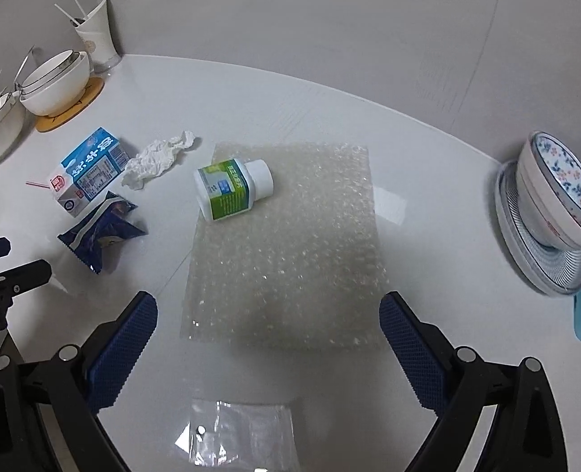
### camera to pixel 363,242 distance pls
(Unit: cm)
25.4

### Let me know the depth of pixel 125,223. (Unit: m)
0.232

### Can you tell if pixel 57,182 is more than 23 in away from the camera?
Nope

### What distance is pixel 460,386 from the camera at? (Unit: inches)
2.2

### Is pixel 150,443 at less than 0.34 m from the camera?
Yep

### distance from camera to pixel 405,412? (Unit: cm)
18.3

